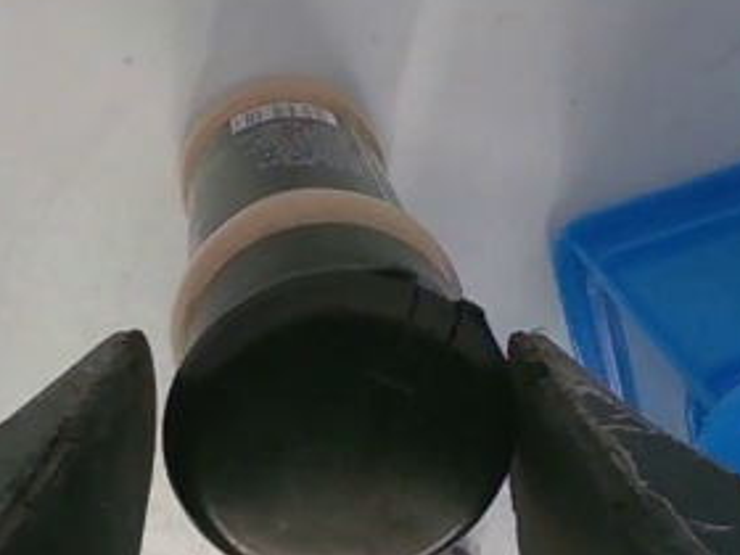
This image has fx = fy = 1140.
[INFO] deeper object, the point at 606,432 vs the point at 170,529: The point at 170,529.
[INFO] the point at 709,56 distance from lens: 23.1 cm.
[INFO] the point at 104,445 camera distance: 11.2 cm.
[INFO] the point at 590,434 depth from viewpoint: 10.4 cm.
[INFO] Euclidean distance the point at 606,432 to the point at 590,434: 0.2 cm.
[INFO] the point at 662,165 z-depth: 23.9 cm.
